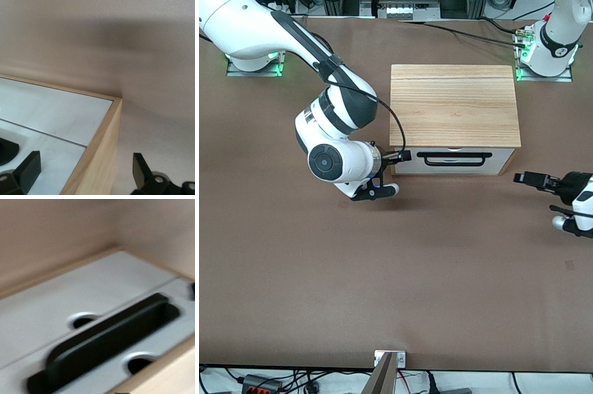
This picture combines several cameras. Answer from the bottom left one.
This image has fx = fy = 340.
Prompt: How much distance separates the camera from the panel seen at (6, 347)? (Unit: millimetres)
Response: 340 mm

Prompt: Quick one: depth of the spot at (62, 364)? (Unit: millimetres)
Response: 298 mm

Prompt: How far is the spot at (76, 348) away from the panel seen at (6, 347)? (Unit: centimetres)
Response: 8.2 cm

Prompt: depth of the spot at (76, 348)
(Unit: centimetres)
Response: 30.3 cm

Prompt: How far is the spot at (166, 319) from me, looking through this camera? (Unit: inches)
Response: 15.2 in

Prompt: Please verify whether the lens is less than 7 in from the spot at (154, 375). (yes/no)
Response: no

